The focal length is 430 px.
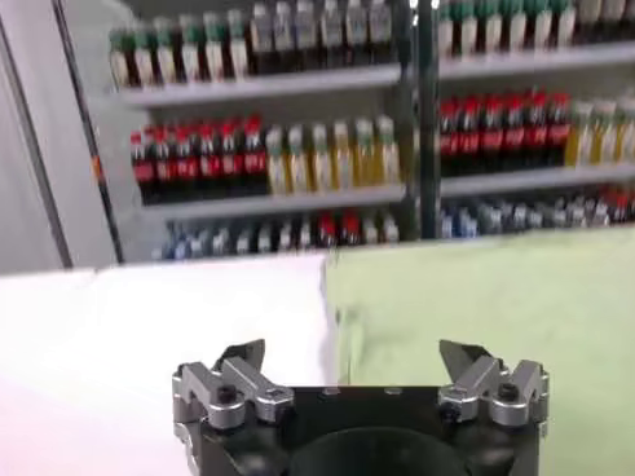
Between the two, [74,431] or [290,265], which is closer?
[74,431]

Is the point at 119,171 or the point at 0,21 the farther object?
the point at 0,21

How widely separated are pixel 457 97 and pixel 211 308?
4.349ft

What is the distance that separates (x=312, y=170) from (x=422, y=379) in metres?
1.065

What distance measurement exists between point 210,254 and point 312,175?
435 mm

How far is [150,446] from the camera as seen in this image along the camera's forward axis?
341mm

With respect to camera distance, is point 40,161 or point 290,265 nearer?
point 290,265

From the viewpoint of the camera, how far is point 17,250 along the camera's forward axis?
2.143 m

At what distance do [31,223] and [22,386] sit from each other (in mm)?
2001

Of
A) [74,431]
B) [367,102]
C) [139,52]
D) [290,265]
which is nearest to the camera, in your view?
[74,431]

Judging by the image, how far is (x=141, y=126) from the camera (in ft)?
5.355

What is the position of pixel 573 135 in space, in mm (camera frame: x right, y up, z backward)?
(817, 327, -1337)

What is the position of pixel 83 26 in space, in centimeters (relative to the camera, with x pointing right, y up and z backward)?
(-76.5, 69.0, -141.3)

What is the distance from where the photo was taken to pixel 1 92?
6.169ft

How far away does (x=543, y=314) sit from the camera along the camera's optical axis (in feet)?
1.500

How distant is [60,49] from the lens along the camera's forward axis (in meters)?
1.805

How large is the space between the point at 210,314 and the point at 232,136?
3.061 ft

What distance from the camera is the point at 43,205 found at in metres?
1.987

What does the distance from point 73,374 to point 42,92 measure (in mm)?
1876

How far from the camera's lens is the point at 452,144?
1.339m

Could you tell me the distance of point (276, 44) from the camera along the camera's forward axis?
4.238 ft

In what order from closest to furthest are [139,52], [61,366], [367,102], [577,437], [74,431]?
1. [577,437]
2. [74,431]
3. [61,366]
4. [139,52]
5. [367,102]

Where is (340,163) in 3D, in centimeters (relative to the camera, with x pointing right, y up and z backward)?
(7.5, 23.6, -136.2)
